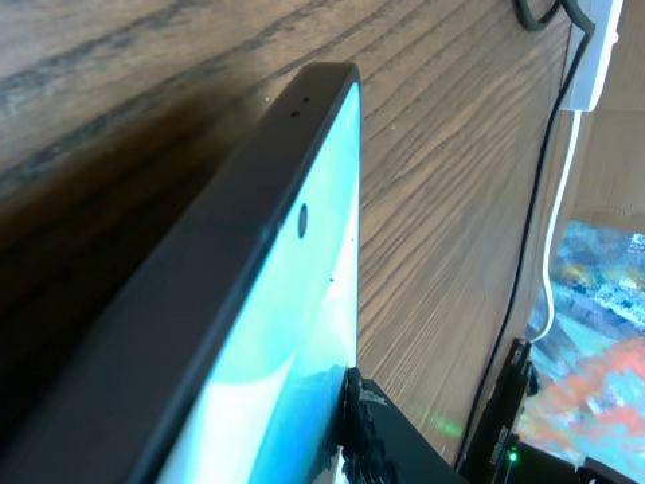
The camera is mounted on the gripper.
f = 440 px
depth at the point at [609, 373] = 98 centimetres
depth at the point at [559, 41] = 31 centimetres
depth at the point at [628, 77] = 68 centimetres
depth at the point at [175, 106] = 7 centimetres
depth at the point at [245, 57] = 8 centimetres
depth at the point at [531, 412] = 116 centimetres
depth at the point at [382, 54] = 12 centimetres
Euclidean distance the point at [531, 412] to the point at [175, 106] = 131 centimetres
